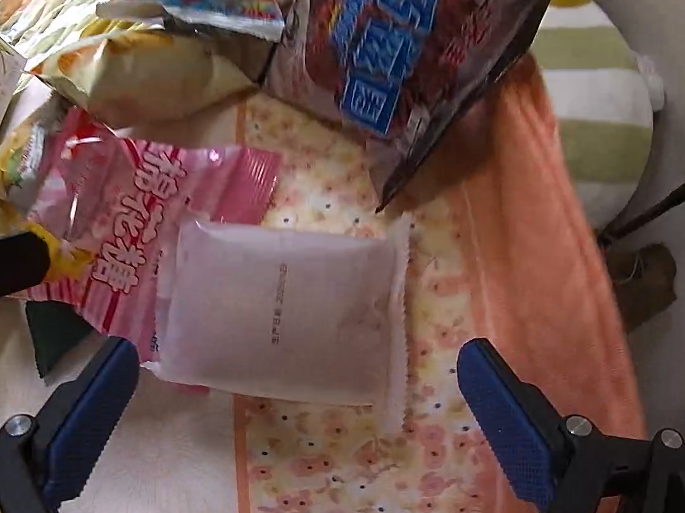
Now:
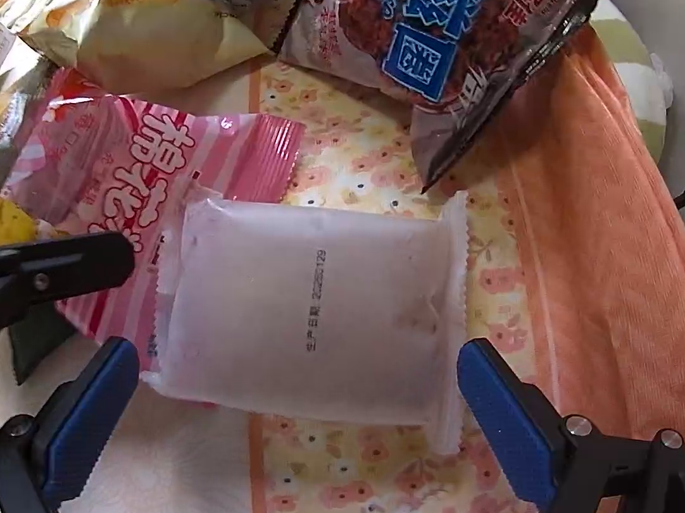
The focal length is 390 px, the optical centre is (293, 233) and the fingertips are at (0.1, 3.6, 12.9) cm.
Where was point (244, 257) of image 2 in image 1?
[225, 268]
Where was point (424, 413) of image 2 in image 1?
[372, 397]
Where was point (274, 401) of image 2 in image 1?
[252, 387]
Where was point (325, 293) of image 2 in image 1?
[286, 298]
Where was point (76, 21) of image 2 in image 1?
[84, 71]
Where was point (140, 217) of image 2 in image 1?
[143, 235]
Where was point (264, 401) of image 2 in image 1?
[244, 386]
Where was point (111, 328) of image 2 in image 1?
[121, 327]
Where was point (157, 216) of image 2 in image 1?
[156, 235]
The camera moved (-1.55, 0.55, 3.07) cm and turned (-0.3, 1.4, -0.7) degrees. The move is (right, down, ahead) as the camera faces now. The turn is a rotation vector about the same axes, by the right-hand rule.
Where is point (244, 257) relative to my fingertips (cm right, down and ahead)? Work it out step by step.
In image 1: (225, 268)
Lens distortion: small
With the camera's turn undone = (225, 268) rotated by (0.3, -1.4, 0.7) degrees = (215, 265)
Parallax in x = 215 - 244 = -29 px
Pixels from centre = 215 - 293 = -78 px
Depth = (focal length · move right - pixels from centre · move ahead) / parallax = (390 · (-1.55) - (-78) · 3.07) / (-29) = (-604.5 - (-239.46)) / (-29) = -365.04 / (-29) = 12.6 cm
Right of the camera = (x - centre x) · depth / focal length = (244 - 293) · 12.6 / 390 = -1.6 cm
Down from the camera = (y - centre y) · depth / focal length = (257 - 233) · 12.6 / 390 = 0.8 cm
From the fingertips = (right, down, depth) - fingertips = (-1.6, 0.8, 12.6) - (0.1, 3.6, 12.9) = (-1.7, -2.8, -0.3) cm
Between the fingers? no
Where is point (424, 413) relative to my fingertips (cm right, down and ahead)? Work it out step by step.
In image 1: (372, 397)
Lens distortion: too large to triangulate
Depth by eye ≈ 11.3 cm
Right of the camera ≈ 4.3 cm
Down from the camera ≈ 5.9 cm
From the fingertips = (right, down, depth) - fingertips = (4.3, 5.9, 11.3) - (0.1, 3.6, 12.9) = (4.2, 2.3, -1.6) cm
Between the fingers? maybe
